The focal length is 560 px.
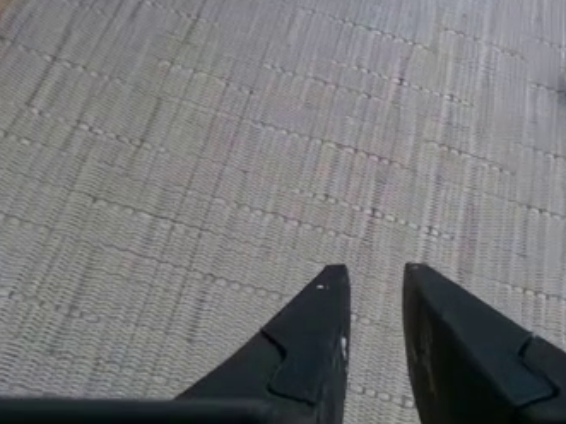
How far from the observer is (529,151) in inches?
7.89

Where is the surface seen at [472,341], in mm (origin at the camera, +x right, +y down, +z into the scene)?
(25, 17, 72)

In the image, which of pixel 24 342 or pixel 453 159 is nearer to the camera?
pixel 24 342

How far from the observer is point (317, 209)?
0.582ft

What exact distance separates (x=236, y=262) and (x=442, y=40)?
123 millimetres

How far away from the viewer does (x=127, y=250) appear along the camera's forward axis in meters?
0.162

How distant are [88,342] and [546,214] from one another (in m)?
0.154

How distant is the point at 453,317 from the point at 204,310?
9.4cm

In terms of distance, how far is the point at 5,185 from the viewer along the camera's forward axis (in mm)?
164

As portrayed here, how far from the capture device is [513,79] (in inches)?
8.37

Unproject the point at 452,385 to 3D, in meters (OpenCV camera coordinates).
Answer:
(0.024, 0.024, 0.077)

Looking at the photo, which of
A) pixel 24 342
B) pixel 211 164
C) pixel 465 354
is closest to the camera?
pixel 465 354

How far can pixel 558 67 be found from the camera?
0.719 feet

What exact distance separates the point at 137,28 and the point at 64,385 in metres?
0.118

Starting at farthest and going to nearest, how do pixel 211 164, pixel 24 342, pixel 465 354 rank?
1. pixel 211 164
2. pixel 24 342
3. pixel 465 354

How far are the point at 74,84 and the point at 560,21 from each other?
19.8cm

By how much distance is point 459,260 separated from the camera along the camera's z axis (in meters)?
0.179

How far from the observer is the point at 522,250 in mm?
184

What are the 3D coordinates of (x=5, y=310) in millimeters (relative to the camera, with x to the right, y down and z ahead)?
(-74, 26, 151)

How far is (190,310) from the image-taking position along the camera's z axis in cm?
15.9

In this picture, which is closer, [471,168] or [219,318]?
[219,318]

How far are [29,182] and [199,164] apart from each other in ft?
0.162
